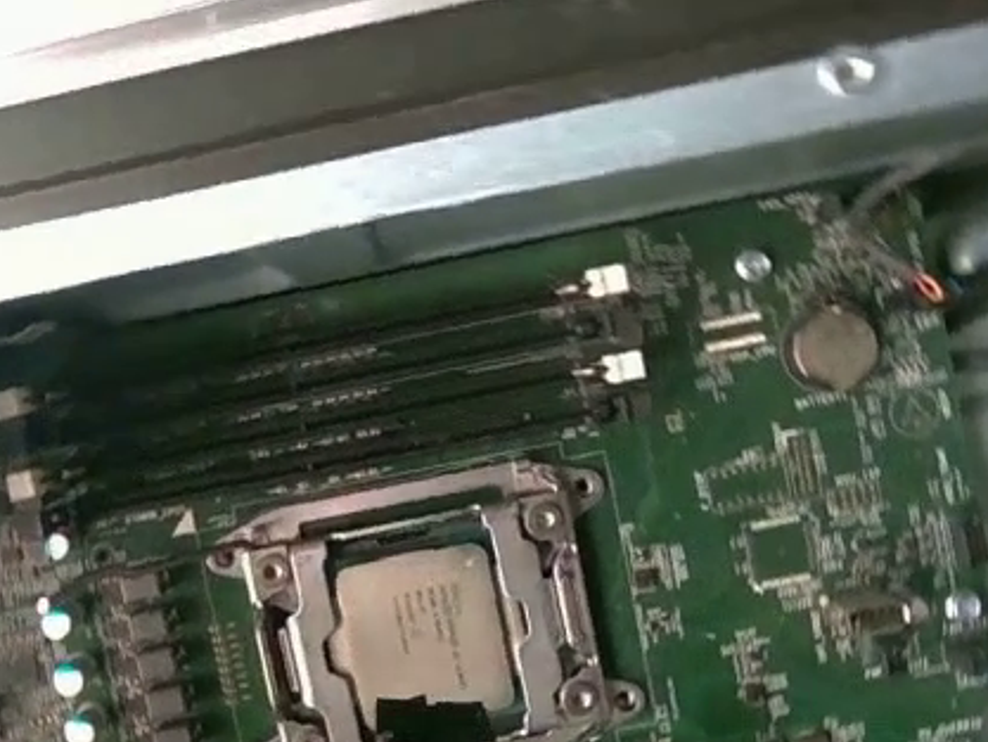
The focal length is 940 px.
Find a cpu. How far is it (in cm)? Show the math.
Position in the image: (422, 619)
Edge pixels: (328, 647), (501, 622)
Size in pixels = sqrt((501 - 328)^2 + (647 - 622)^2) = 175 px
Real size: about 4.5 cm
Depth = focal length * real size / size in pixels = 940 * 4.5 / 175 = 24.2 cm
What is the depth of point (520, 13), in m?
0.091
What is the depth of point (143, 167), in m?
0.095
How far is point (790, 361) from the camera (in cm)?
23.6
